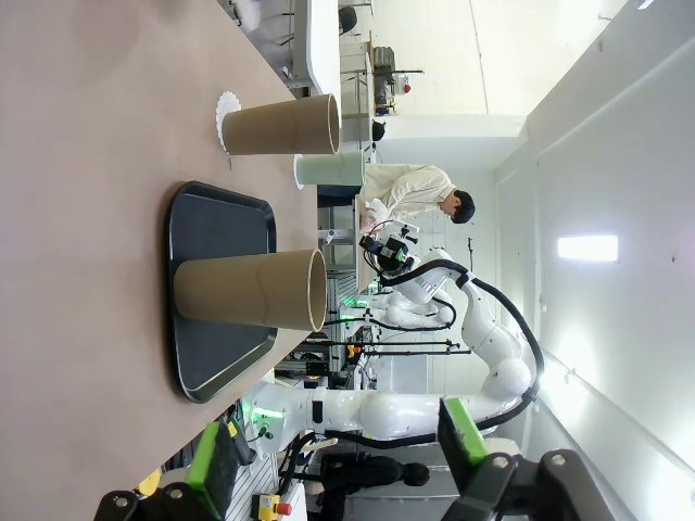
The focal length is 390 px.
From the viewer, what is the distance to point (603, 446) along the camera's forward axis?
2180 millimetres

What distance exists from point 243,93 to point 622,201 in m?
2.705

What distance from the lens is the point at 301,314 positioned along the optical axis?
373 mm

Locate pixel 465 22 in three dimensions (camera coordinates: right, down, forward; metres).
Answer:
(1.406, -2.779, 3.687)

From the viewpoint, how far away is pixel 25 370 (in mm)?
204

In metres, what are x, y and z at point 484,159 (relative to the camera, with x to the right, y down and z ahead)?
(1.716, -1.306, 4.357)

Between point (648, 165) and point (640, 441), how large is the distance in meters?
1.752

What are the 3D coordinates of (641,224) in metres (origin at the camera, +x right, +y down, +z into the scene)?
(1.959, -0.291, 2.033)

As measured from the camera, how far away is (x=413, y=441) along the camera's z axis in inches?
33.75

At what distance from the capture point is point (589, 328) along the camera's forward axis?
2639mm

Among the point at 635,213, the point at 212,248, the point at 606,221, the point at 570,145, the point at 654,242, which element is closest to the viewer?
the point at 212,248

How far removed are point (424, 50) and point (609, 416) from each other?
3.979m

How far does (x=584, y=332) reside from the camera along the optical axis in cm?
270.1

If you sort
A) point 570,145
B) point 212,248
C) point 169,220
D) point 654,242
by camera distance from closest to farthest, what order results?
point 169,220, point 212,248, point 654,242, point 570,145

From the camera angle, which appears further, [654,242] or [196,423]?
[654,242]

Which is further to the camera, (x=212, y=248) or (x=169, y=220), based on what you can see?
(x=212, y=248)

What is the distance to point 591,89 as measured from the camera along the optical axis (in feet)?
8.159

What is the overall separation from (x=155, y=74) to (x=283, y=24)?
3.548m

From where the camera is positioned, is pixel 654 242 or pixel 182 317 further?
pixel 654 242

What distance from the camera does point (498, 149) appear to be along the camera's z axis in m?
4.066

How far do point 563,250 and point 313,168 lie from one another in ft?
9.904

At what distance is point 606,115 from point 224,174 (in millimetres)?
3006

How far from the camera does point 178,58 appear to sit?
0.383 metres
